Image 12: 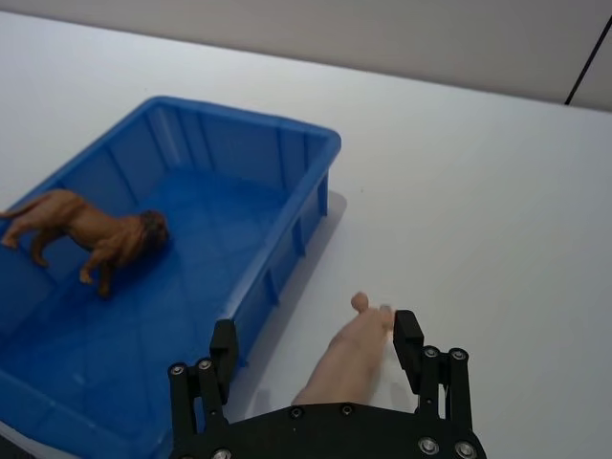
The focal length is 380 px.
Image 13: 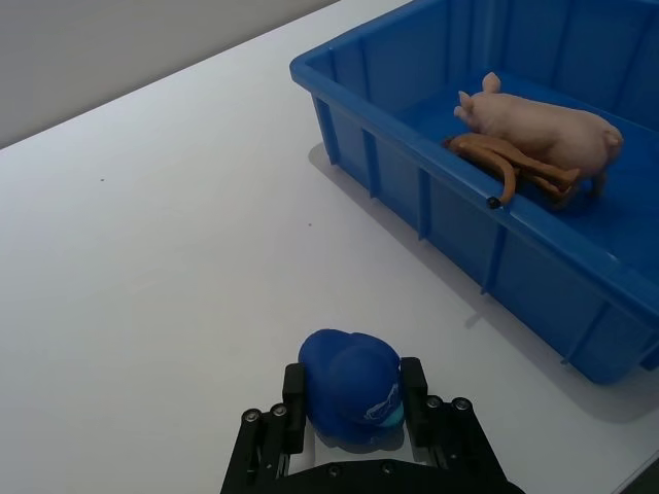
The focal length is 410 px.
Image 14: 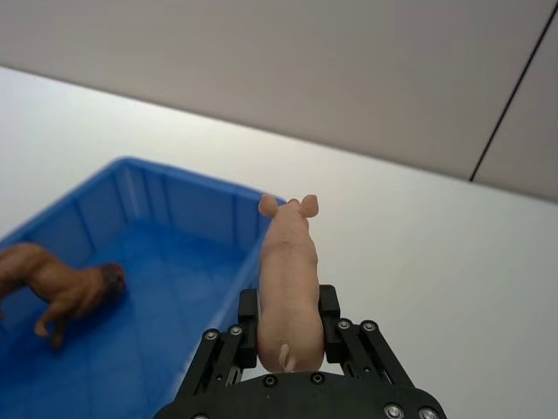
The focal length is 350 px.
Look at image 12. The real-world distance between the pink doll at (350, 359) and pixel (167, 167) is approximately 25.9 cm.
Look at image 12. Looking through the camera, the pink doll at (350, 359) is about 19.0 cm away.
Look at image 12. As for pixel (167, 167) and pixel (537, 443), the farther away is pixel (167, 167).
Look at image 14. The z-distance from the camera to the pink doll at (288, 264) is 15.9 cm.
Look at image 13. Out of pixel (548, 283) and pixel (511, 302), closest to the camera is pixel (548, 283).
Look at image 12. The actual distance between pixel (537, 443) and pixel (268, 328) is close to 16.7 cm.
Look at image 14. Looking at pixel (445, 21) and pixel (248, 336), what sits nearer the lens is pixel (248, 336).
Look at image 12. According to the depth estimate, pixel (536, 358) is 23.4 cm from the camera.
